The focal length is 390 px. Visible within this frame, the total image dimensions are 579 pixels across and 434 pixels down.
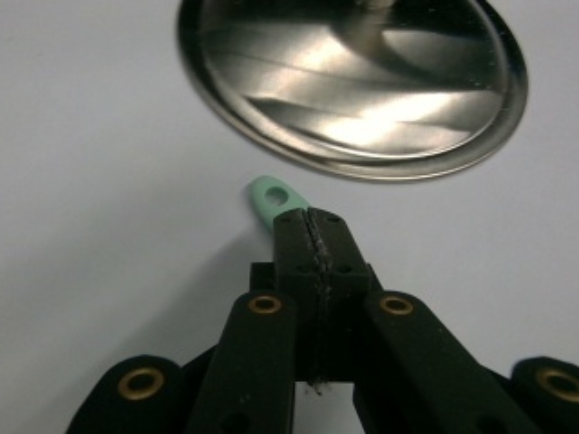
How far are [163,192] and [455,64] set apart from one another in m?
0.127

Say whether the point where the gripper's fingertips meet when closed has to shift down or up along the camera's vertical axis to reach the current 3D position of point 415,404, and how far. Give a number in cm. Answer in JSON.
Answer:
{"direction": "down", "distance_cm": 1.8}

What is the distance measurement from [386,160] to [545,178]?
0.063 metres

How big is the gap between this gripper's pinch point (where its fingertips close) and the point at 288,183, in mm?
28

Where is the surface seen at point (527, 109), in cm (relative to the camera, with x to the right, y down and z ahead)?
(9.8, -4.5, 16.6)

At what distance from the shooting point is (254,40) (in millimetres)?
154

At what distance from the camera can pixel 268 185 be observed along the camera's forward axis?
12.8 centimetres

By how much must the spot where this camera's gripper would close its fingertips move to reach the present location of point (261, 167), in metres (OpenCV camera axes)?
(-0.014, -0.025, 0.022)

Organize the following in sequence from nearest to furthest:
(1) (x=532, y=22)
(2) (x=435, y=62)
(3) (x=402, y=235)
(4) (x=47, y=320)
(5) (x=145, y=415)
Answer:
(5) (x=145, y=415) → (4) (x=47, y=320) → (3) (x=402, y=235) → (2) (x=435, y=62) → (1) (x=532, y=22)

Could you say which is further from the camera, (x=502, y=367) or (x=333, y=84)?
(x=333, y=84)

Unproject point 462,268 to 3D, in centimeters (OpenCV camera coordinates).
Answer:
(5.5, 1.6, 12.8)

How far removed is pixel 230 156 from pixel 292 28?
0.063m

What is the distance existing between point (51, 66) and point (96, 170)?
5.4cm

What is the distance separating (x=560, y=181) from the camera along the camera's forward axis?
15.0cm

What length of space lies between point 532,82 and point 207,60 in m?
0.139

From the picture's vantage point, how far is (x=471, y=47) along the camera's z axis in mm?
169

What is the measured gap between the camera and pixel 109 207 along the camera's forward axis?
4.82 inches

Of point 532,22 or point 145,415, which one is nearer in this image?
point 145,415

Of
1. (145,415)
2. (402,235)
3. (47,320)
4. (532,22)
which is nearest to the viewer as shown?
(145,415)

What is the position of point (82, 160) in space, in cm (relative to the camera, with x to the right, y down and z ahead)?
(-7.0, -1.9, 12.9)

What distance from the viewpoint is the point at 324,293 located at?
0.250 feet

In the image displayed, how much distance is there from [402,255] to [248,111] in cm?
7.3

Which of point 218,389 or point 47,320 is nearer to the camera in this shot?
point 218,389

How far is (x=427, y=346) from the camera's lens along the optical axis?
0.061 m

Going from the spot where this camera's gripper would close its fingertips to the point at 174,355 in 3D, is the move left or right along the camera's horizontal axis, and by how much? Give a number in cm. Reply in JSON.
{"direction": "left", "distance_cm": 3.5}

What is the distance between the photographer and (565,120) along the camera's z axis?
16.6cm

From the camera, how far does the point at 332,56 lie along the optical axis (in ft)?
0.503
